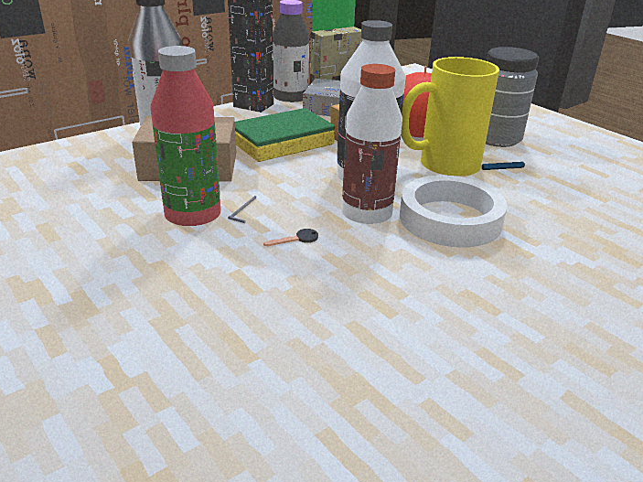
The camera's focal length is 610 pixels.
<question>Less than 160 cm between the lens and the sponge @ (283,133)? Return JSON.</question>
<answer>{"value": true}</answer>
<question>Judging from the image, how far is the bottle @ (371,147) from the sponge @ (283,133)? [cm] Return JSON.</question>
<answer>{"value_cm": 18.8}</answer>
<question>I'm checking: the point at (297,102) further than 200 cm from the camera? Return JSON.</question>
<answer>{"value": false}</answer>
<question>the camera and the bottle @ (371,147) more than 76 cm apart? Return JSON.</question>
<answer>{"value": false}</answer>
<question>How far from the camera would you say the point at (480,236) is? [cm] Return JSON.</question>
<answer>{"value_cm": 55.0}</answer>
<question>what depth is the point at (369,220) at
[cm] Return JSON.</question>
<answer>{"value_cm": 58.2}</answer>
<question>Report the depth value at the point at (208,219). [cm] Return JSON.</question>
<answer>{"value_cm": 57.6}</answer>
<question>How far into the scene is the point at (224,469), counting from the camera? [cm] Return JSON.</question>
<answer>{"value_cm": 34.5}</answer>
